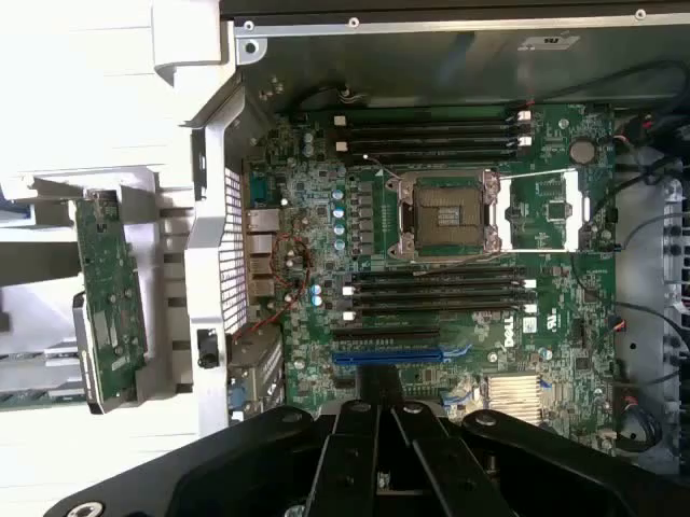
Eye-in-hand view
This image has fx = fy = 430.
Looking at this photo, would you say pixel <97, 198> is nearer to the camera than pixel <304, 69>? No.
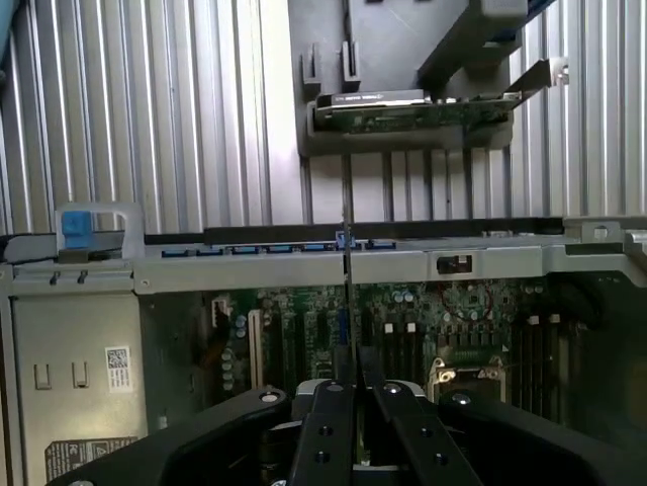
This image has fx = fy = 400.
Looking at this photo, would you say pixel <143, 321> is nearer to the camera than pixel <129, 116>? Yes.
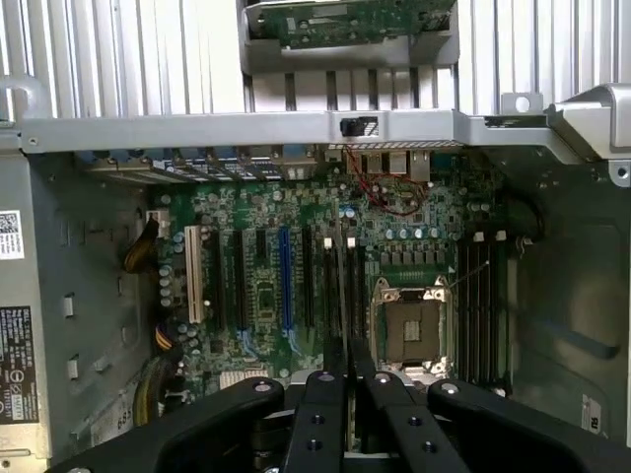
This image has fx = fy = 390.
Looking at this photo, would you say pixel <479, 262> is nearer to the camera than pixel <373, 130>? No.
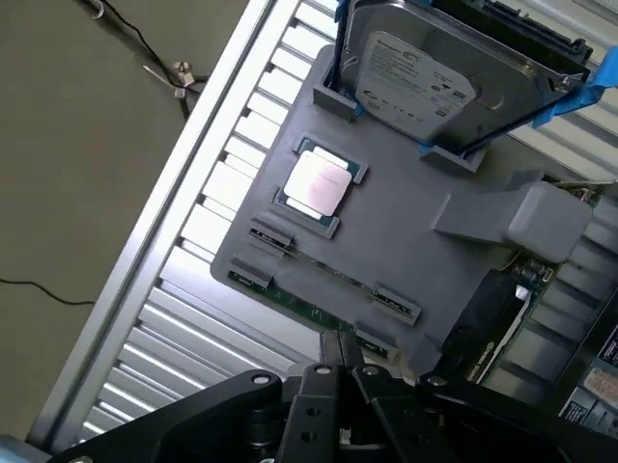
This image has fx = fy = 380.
Looking at this photo, would you say pixel <367, 83> is nearer to the camera than pixel <594, 446>? No.
